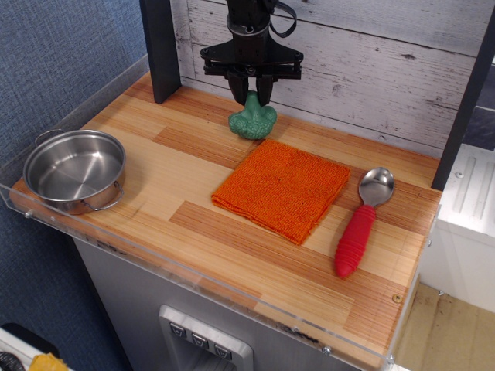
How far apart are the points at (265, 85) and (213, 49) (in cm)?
6.4
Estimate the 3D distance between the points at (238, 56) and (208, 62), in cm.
4.0
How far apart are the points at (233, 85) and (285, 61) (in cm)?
6.3
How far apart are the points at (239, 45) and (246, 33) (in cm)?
2.4
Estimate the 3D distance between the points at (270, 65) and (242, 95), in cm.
4.9
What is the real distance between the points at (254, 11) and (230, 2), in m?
0.023
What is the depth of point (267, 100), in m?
0.513
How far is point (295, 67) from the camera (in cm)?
47.7
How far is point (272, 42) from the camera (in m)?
0.477
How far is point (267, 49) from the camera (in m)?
0.473
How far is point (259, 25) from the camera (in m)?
0.424
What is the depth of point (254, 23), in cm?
41.7
